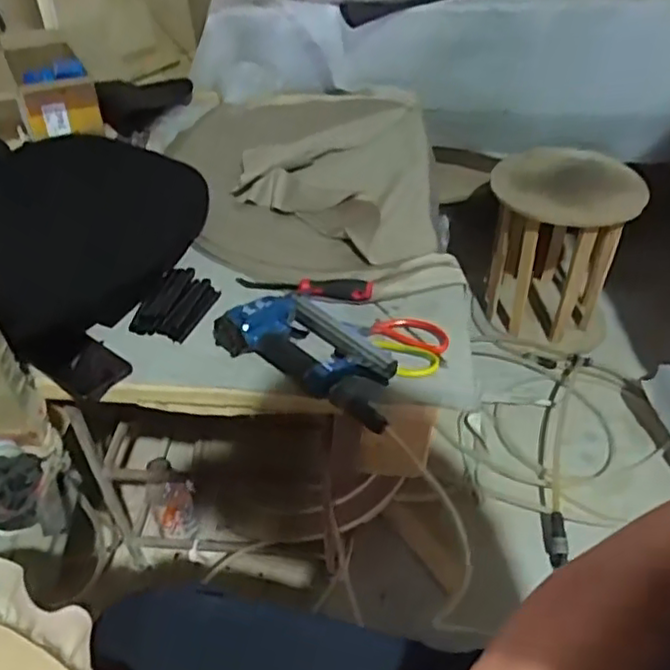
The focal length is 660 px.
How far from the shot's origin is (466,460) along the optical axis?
1277mm

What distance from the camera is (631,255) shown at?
4.757ft

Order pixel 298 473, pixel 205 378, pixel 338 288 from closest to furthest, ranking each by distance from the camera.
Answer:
pixel 205 378 < pixel 338 288 < pixel 298 473

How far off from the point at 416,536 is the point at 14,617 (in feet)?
2.58

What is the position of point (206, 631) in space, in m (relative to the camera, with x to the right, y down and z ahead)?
(-0.110, 0.254, 0.561)

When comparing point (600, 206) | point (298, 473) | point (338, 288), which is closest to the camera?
point (338, 288)

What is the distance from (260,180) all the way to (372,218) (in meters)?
0.20

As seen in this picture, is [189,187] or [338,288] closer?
[338,288]

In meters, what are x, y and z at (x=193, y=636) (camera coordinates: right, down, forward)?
(-0.120, 0.256, 0.556)

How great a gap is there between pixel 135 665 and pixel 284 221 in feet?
2.30

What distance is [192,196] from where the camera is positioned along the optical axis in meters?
1.16

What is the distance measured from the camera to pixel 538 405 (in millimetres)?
1375

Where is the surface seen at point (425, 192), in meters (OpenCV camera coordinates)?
(0.153, -0.242, 1.121)

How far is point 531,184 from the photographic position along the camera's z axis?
135.3 centimetres

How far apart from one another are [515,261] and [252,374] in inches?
35.19

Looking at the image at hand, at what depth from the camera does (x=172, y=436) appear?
4.319 ft

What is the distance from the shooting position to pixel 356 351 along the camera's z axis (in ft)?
2.69

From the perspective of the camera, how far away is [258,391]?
791 mm

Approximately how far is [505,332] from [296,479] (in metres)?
0.71

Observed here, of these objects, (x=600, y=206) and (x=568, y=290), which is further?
(x=568, y=290)

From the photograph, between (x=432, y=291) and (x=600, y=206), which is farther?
(x=600, y=206)

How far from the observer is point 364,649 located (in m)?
0.52

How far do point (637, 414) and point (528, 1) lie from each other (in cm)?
83.9
